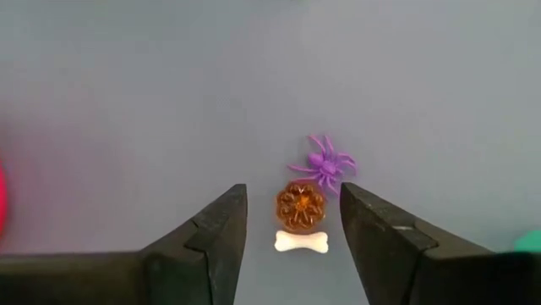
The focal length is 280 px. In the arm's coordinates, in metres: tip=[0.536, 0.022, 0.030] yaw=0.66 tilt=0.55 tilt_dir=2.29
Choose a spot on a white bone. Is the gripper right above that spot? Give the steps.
White bone: pixel (290, 241)
Going straight down, the gripper lands at: (293, 199)
Error right in the image: about -0.001 m
Error up in the image: about -0.019 m
Image right, in the arm's axes = (cos(yaw), sin(yaw)) = (cos(0.66), sin(0.66)) = (0.790, 0.613)
Image up, in the arm's axes = (-sin(yaw), cos(yaw)) = (-0.613, 0.790)
Move = error right * image right + error up * image up = -0.001 * (0.790, 0.613) + (-0.019) * (-0.613, 0.790) = (0.011, -0.016) m
Target = tip + move = (0.536, 0.022) + (0.011, -0.016) = (0.547, 0.006) m
Length of the move = sqrt(0.011^2 + (-0.016)^2) = 0.019 m
Lined up (within 0.02 m)? 0.019 < 0.02, so yes
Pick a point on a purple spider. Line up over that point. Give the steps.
Purple spider: pixel (327, 161)
Going straight down, the gripper lands at: (293, 199)
Error right in the image: about 0.018 m
Error up in the image: about 0.019 m
Image right, in the arm's axes = (cos(yaw), sin(yaw)) = (cos(0.66), sin(0.66)) = (0.790, 0.613)
Image up, in the arm's axes = (-sin(yaw), cos(yaw)) = (-0.613, 0.790)
Move = error right * image right + error up * image up = 0.018 * (0.790, 0.613) + 0.019 * (-0.613, 0.790) = (0.003, 0.026) m
Target = tip + move = (0.536, 0.022) + (0.003, 0.026) = (0.539, 0.048) m
Length of the move = sqrt(0.003^2 + 0.026^2) = 0.026 m
Lined up already (within 0.02 m)? 0.026 >= 0.02, so no
